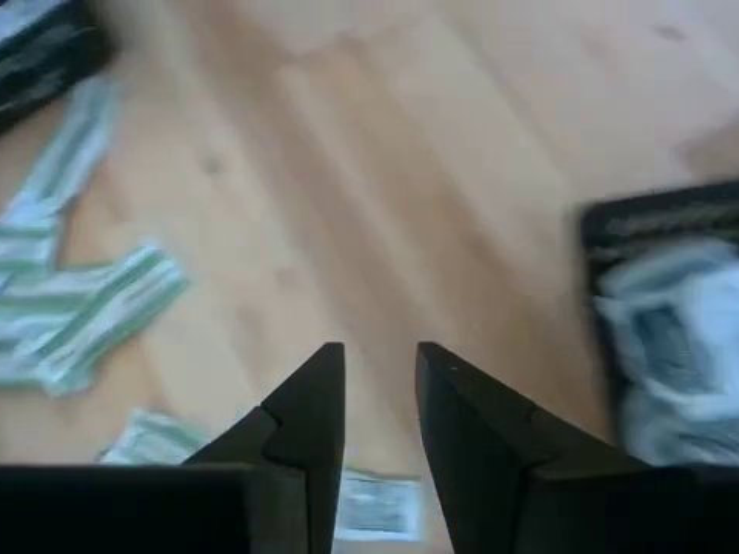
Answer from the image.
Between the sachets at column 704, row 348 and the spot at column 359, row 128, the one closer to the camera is the sachets at column 704, row 348.
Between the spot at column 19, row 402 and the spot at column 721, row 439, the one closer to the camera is the spot at column 721, row 439.
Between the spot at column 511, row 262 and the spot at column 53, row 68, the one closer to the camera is the spot at column 511, row 262.
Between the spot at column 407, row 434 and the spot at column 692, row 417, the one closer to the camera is the spot at column 692, row 417.
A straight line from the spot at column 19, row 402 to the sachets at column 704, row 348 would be 31 cm long.
